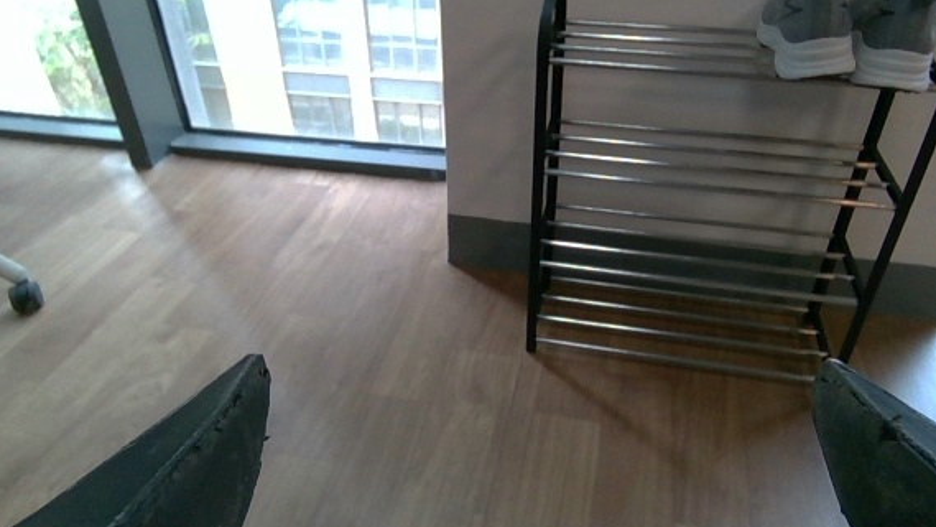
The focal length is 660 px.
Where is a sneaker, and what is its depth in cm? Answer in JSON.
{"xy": [806, 25], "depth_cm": 71.5}
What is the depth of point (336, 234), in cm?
133.5
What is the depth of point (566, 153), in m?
1.027
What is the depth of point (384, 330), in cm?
108.9
